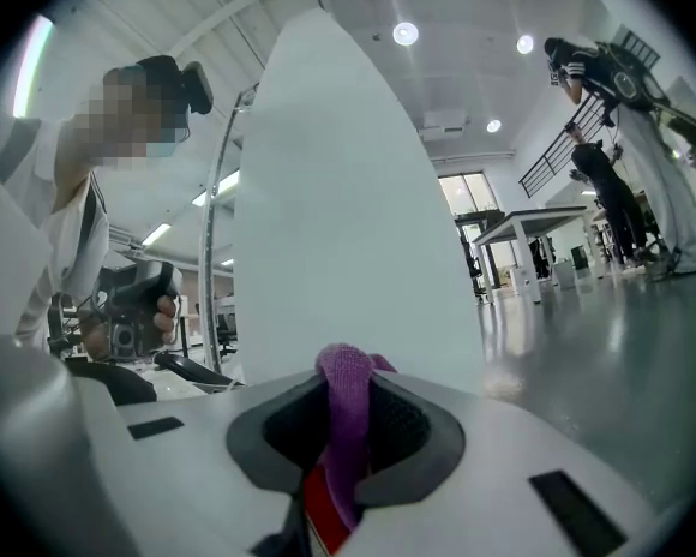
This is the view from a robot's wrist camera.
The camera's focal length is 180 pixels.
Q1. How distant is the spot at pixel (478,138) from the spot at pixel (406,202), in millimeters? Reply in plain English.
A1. Measured point to point, the spot at pixel (406,202) and the spot at pixel (478,138) are 6890 millimeters apart.

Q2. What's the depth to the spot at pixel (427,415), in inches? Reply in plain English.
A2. The camera is separated from the spot at pixel (427,415) by 2.4 inches.

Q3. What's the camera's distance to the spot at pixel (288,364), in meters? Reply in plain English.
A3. The distance from the camera to the spot at pixel (288,364) is 0.169 meters.

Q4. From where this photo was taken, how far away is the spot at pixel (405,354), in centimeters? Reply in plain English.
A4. Along the camera's viewing axis, the spot at pixel (405,354) is 14.3 centimeters out.

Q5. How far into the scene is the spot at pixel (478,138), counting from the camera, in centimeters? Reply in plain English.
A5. The spot at pixel (478,138) is at a depth of 395.4 centimeters.

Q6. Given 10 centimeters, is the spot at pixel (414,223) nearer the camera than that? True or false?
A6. false

